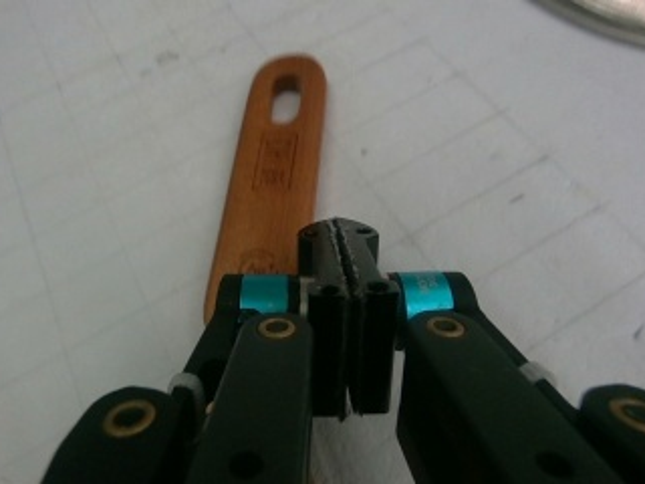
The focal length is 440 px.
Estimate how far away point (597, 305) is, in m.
0.106
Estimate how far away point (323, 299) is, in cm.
7.0
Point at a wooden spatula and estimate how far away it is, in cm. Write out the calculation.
Pixel: (269, 208)
Opposite edges: (231, 183), (315, 201)
Size in the image = sqrt((315 - 231)**2 + (201 - 183)**2) = 86 px
Physical size ~ 2.4 cm
Depth = focal length * physical size / size in the image = 440 * 2.4 / 86 = 12.3 cm
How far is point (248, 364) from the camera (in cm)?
5.8
